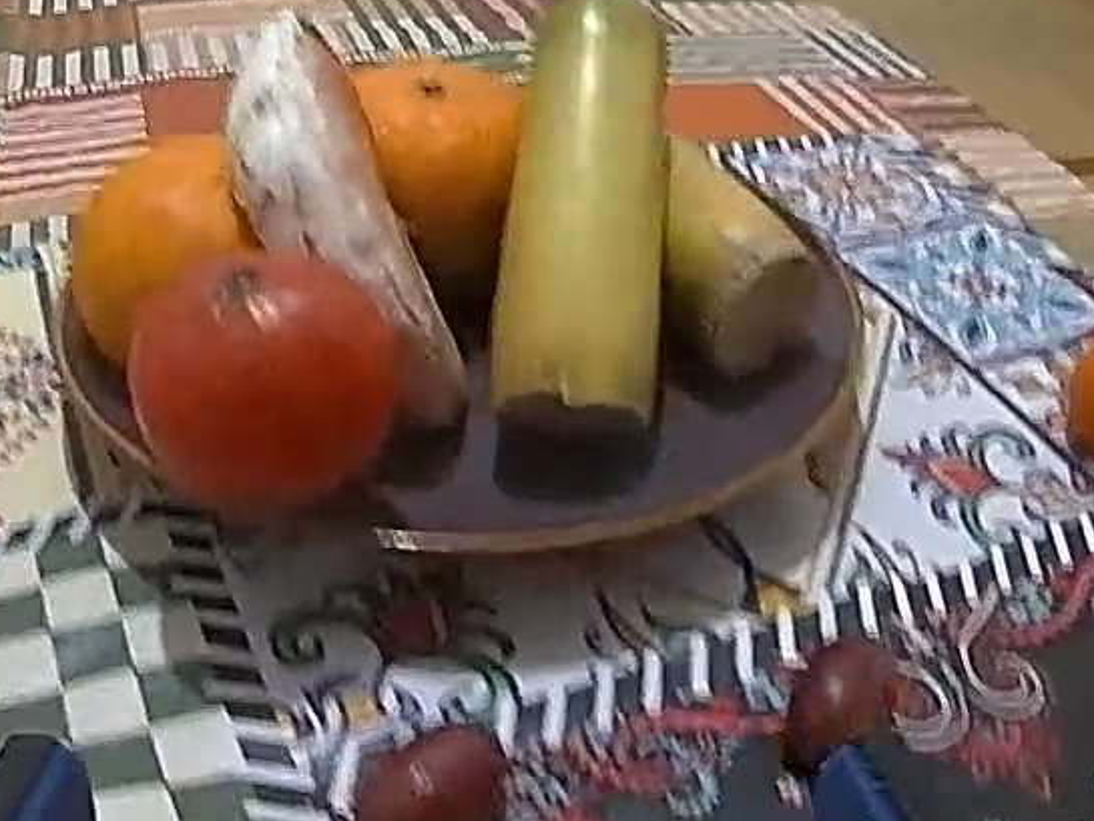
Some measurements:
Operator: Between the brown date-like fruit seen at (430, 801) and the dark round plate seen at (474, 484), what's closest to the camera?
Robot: The brown date-like fruit.
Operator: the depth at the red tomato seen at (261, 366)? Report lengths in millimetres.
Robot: Roughly 205 mm.
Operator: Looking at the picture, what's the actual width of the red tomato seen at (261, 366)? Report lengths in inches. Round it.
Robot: Roughly 2 in.
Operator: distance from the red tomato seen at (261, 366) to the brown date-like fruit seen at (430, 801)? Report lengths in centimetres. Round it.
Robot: Roughly 8 cm.
